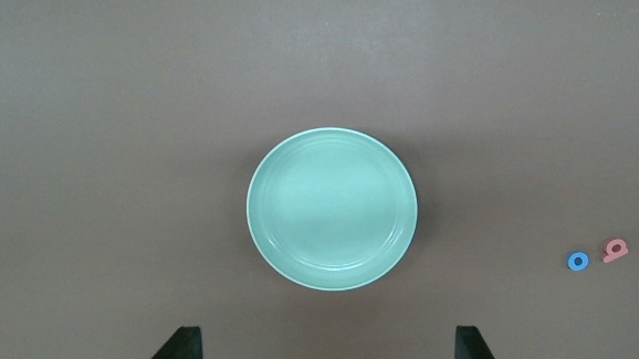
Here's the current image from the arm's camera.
Prompt: Estimate how far from the lens the mint-green plate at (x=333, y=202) is.
Response: About 51.6 centimetres.

